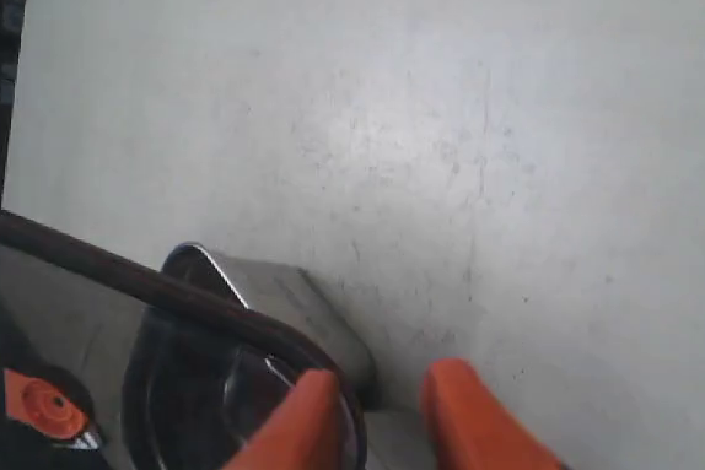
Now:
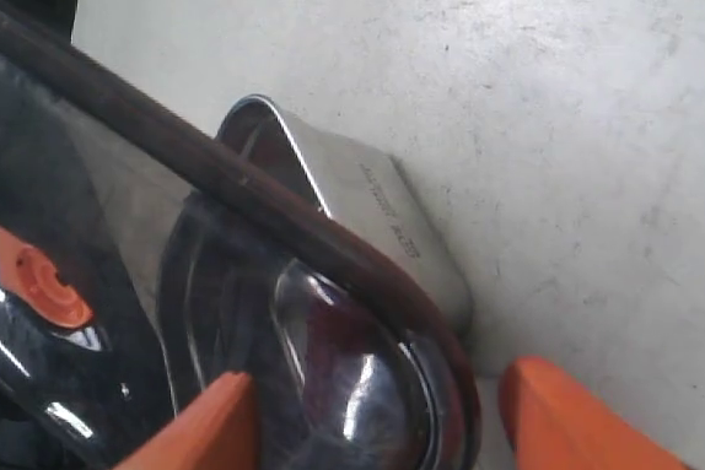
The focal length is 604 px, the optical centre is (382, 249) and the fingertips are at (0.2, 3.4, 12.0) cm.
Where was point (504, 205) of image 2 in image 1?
[380, 287]
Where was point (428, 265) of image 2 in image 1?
[335, 340]
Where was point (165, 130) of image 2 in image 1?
[131, 273]
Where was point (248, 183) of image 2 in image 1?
[193, 298]
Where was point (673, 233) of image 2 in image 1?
[481, 283]
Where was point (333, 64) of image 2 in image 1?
[244, 209]
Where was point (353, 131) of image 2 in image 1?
[266, 256]
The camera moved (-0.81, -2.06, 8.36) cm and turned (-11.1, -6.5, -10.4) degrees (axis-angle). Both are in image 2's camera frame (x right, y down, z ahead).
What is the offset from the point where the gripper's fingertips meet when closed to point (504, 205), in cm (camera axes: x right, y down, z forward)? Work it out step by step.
Same point in image 1: (380, 287)
Lens distortion: small
Without the rotation = (380, 287) rotated by (11.1, 6.5, 10.4) degrees = (453, 175)
Shift in x = 453 - 504 = -51 px
Pixels from centre = 453 - 382 = 71 px
Depth = (focal length · move right - pixels from centre · move ahead) / shift = (604 · (-0.81) - 71 · 8.36) / (-51) = (-489.24 - 593.56) / (-51) = -1082.8 / (-51) = 21.2 cm
Right of the camera = (x - centre x) · depth / focal length = (504 - 382) · 21.2 / 604 = 4.3 cm
Down from the camera = (y - centre y) · depth / focal length = (205 - 249) · 21.2 / 604 = -1.5 cm
From the fingertips = (right, down, depth) - fingertips = (4.3, -1.5, 21.2) - (0.2, 3.4, 12.0) = (4.1, -4.9, 9.2) cm
Would closing now pinch that exact spot? no
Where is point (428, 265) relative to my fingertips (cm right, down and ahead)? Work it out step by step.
Same point in image 1: (335, 340)
Lens distortion: small
Without the rotation = (335, 340) rotated by (11.1, 6.5, 10.4) degrees = (399, 219)
Shift in y = 219 - 265 = -46 px
Pixels from centre = 219 - 249 = -30 px
Depth = (focal length · move down - pixels from centre · move ahead) / shift = (604 · (-2.06) - (-30) · 8.36) / (-46) = (-1244.24 - (-250.8)) / (-46) = -993.44 / (-46) = 21.6 cm
Right of the camera = (x - centre x) · depth / focal length = (428 - 382) · 21.6 / 604 = 1.6 cm
Down from the camera = (y - centre y) · depth / focal length = (265 - 249) · 21.6 / 604 = 0.6 cm
From the fingertips = (right, down, depth) - fingertips = (1.6, 0.6, 21.6) - (0.2, 3.4, 12.0) = (1.4, -2.8, 9.6) cm
Would closing now pinch that exact spot? no
